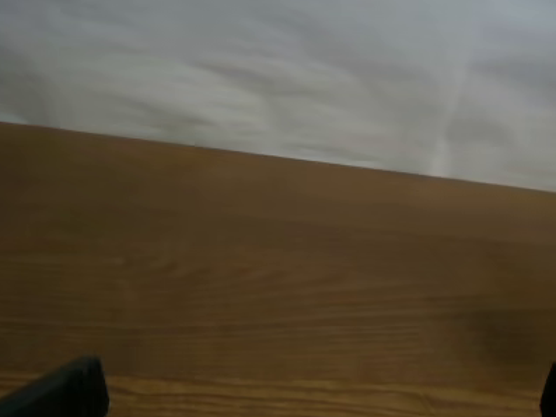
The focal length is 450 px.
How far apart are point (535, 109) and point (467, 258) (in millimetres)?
266

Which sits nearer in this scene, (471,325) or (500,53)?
(471,325)

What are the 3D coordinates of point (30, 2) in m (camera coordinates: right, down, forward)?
(-0.248, -0.208, 0.485)

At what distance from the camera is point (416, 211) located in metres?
0.55

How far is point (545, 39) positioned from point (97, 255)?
0.55 m

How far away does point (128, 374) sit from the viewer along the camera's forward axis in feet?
0.98

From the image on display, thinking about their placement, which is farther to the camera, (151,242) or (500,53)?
(500,53)

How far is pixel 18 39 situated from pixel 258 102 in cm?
26.1

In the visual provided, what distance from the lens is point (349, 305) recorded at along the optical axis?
0.38 meters

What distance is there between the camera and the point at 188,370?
0.31 metres

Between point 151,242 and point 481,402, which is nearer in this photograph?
point 481,402

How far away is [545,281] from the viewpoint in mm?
449

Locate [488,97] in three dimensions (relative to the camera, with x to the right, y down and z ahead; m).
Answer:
(0.279, -0.148, 0.580)

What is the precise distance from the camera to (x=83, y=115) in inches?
22.02

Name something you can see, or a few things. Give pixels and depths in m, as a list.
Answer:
- pale wall [300, 52]: 0.543 m

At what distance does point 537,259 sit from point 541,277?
0.04 meters

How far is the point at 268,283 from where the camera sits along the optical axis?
396mm

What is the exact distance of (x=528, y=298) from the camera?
1.383 feet
